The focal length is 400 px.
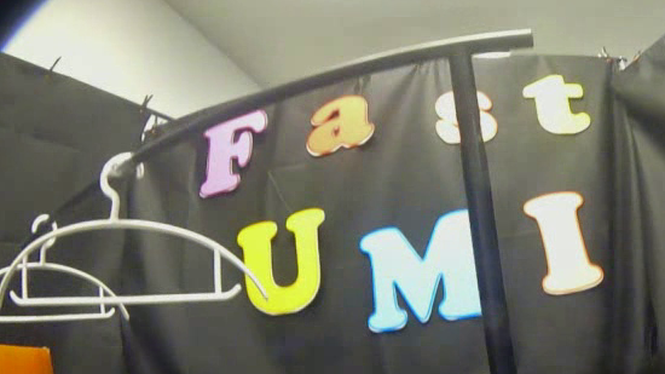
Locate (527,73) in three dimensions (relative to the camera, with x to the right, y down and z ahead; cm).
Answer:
(60.8, -48.1, 117.7)

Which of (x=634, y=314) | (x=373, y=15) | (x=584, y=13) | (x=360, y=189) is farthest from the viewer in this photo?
(x=373, y=15)

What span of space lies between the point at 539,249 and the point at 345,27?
97.71 inches

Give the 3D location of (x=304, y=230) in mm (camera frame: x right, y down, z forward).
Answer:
(-85, 140, 1157)

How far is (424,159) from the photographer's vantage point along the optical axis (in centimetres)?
111.3

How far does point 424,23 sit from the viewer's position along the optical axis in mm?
2526

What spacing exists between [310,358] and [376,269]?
331 mm

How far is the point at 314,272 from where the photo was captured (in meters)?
1.076

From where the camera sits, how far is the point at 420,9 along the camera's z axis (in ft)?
7.926

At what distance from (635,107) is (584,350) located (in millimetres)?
814

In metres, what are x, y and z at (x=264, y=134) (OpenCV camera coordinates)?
(-0.263, -0.222, 1.416)

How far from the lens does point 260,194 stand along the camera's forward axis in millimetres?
1294

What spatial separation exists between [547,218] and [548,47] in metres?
2.227

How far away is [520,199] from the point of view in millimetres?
934

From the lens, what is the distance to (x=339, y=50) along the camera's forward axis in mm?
2971

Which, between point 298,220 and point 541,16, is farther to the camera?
point 541,16

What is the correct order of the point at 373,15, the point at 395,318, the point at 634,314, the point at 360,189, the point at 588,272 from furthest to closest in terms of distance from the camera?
the point at 373,15 → the point at 360,189 → the point at 395,318 → the point at 588,272 → the point at 634,314

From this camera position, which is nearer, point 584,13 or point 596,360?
point 596,360

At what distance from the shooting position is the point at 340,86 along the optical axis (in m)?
1.408

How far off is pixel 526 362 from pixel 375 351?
385 millimetres

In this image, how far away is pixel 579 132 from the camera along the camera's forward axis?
975 mm

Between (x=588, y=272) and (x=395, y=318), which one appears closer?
(x=588, y=272)

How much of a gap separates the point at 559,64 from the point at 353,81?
2.379ft
